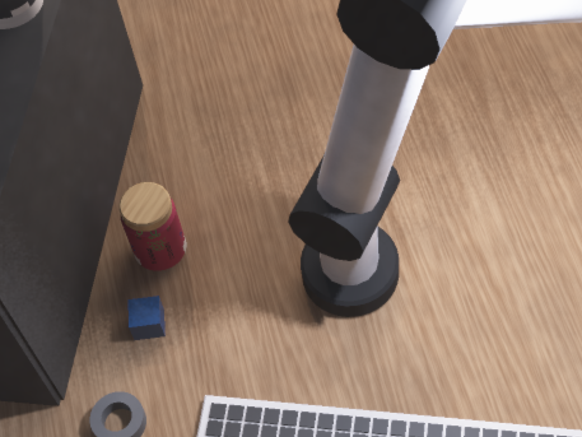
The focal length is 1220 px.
- Let me know whether the jar at column 152, row 226 is farther from the camera than 88 cm. Reply YES or NO.
- YES
- Compute the depth of the surface at column 82, row 233 in camera coordinates. (in centimeters)
- 134 cm
- What is the Euclidean distance between the surface at column 354, row 235 and the jar at column 152, row 226 in centimeters?
- 24 cm
- Say how far the surface at column 119, row 75 is from the surface at column 158, row 335. (in centimeters)
- 31 cm
